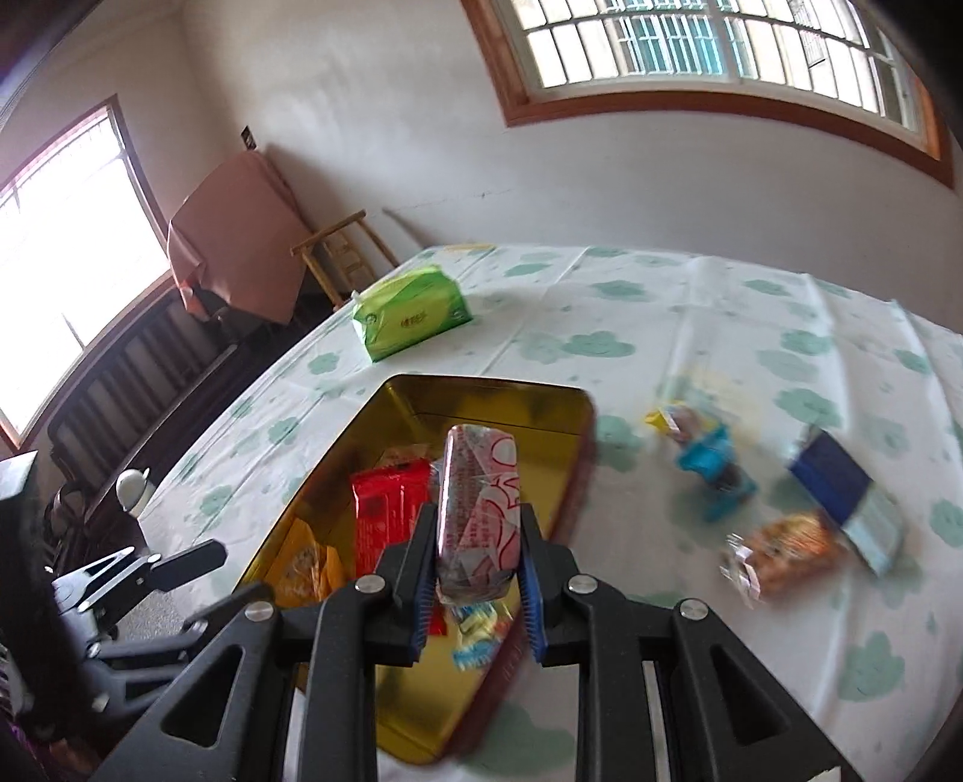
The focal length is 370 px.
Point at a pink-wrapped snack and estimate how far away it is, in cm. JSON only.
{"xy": [479, 511], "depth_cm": 10.0}
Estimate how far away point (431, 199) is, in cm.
137.1
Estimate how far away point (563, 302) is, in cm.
41.4
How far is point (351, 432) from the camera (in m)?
0.277
